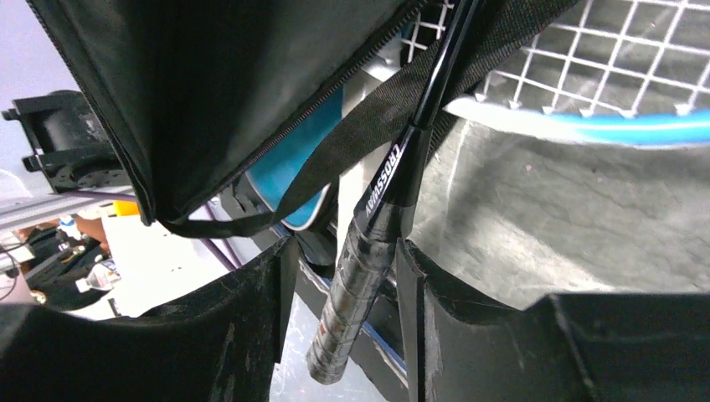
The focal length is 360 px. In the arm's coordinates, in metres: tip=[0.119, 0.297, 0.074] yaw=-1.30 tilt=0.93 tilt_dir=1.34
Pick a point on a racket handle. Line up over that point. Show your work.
Racket handle: pixel (366, 259)
Spot straight below the gripper: (353, 242)
Gap right in the image ≈ 0.007 m
Gap up in the image ≈ -0.005 m
Image right, in the arm's axes = (cos(yaw), sin(yaw)) = (cos(-1.30), sin(-1.30)) = (0.267, -0.964)
Image up, in the arm's axes = (-sin(yaw), cos(yaw)) = (0.964, 0.267)
Move = gap right · image right + gap up · image up = 0.007 · (0.267, -0.964) + (-0.005) · (0.964, 0.267) = (-0.003, -0.008) m
Target = tip + move = (0.119, 0.297) + (-0.003, -0.008) = (0.116, 0.289) m
Distance to move = √((-0.003)² + (-0.008)²) = 0.009 m
Lined up before moving (within 0.02 m)? 0.009 < 0.02, so yes
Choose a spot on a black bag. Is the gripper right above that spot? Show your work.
Black bag: pixel (203, 74)
Spot straight below the gripper: (353, 242)
Gap right in the image ≈ -0.092 m
Gap up in the image ≈ 0.059 m
Image right, in the arm's axes = (cos(yaw), sin(yaw)) = (cos(-1.30), sin(-1.30)) = (0.267, -0.964)
Image up, in the arm's axes = (-sin(yaw), cos(yaw)) = (0.964, 0.267)
Move = gap right · image right + gap up · image up = -0.092 · (0.267, -0.964) + 0.059 · (0.964, 0.267) = (0.032, 0.104) m
Target = tip + move = (0.119, 0.297) + (0.032, 0.104) = (0.151, 0.401) m
Distance to move = √(0.032² + 0.104²) = 0.109 m
Lined up (within 0.02 m)? 0.109 ≥ 0.02, so no
